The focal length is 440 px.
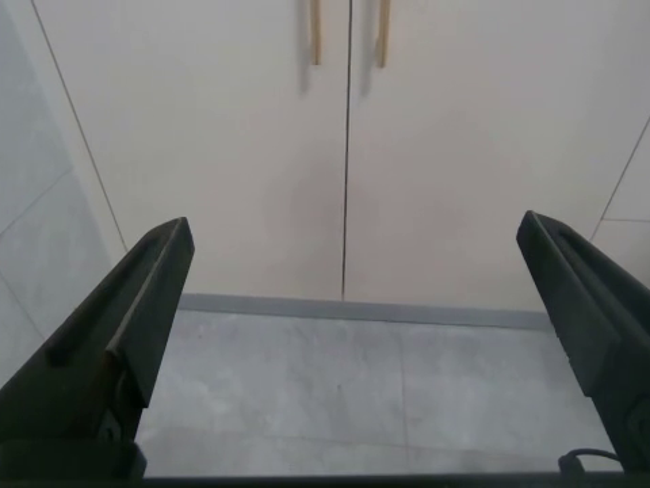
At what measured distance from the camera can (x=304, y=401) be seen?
0.825m

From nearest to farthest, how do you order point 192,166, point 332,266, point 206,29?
point 206,29
point 192,166
point 332,266

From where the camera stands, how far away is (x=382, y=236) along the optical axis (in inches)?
29.37

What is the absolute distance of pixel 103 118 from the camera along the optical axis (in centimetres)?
63.4

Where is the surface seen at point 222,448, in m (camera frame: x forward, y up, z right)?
(0.762, -0.355, -0.178)

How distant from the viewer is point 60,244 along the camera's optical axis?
2.198 ft

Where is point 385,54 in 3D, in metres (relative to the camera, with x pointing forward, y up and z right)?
(0.531, 0.227, 0.072)

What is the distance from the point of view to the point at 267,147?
25.49 inches

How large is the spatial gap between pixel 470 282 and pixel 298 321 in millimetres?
371

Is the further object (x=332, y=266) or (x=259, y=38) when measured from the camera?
(x=332, y=266)

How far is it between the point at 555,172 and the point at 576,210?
0.083 meters

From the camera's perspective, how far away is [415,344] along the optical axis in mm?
913

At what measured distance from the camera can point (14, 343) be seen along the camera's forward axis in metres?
0.591

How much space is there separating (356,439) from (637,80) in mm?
678

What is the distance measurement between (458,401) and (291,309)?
38.3cm

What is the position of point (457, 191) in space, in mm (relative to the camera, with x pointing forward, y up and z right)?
(677, 80, 201)

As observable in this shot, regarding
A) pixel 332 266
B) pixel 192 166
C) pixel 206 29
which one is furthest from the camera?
pixel 332 266

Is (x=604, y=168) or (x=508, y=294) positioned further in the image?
(x=508, y=294)

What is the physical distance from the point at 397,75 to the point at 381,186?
0.560ft

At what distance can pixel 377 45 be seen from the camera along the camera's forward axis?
54.5 centimetres

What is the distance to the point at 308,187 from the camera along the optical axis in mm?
690

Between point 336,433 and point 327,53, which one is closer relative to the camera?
point 327,53

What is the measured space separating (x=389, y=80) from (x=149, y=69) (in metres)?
0.315
